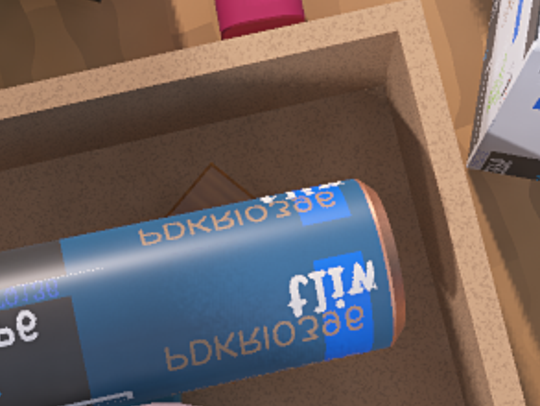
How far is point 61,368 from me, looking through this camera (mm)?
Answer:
508 millimeters
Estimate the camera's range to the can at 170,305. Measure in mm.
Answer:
510 millimeters
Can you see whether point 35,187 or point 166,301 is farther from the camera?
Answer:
point 35,187
